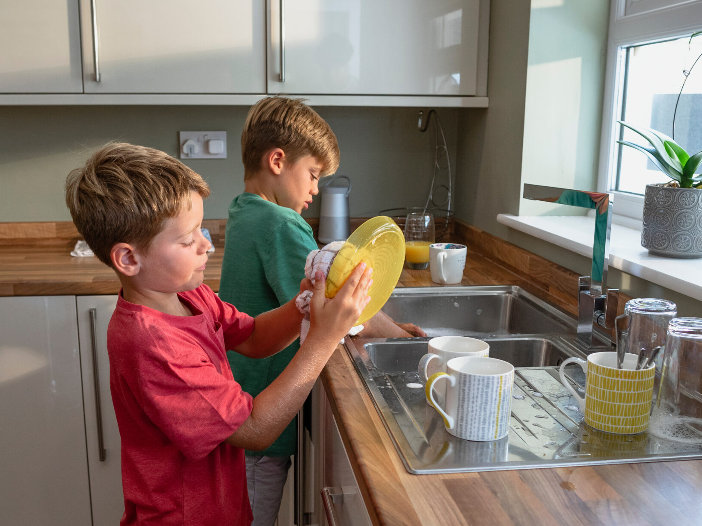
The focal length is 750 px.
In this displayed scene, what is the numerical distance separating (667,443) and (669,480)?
0.36 ft

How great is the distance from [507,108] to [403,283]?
61cm

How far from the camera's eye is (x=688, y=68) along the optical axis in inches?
64.8

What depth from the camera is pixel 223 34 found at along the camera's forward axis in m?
2.00

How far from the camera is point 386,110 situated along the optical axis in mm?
2427

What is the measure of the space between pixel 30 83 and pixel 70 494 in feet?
3.57

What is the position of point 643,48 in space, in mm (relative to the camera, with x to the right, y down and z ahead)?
(700, -513, 1849)

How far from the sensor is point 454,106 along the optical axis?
2.17 metres

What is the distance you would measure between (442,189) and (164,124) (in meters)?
0.93

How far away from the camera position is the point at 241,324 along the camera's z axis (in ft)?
4.04

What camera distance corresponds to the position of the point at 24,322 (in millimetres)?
1790

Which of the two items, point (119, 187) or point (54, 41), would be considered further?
point (54, 41)

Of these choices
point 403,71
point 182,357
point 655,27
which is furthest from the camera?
point 403,71

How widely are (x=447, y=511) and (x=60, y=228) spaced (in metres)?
1.89

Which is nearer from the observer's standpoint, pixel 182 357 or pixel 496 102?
pixel 182 357

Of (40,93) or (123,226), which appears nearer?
(123,226)

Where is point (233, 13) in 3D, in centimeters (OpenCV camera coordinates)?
(-31, -66, 199)

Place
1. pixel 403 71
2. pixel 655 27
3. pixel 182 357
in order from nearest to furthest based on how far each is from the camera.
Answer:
pixel 182 357 → pixel 655 27 → pixel 403 71

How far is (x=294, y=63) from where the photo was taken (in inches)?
80.1

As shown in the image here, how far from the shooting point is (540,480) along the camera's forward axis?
0.82 meters

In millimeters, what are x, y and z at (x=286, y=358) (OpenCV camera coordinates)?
(-127, 188, 1453)

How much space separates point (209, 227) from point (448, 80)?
2.81 feet

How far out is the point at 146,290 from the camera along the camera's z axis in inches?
40.2
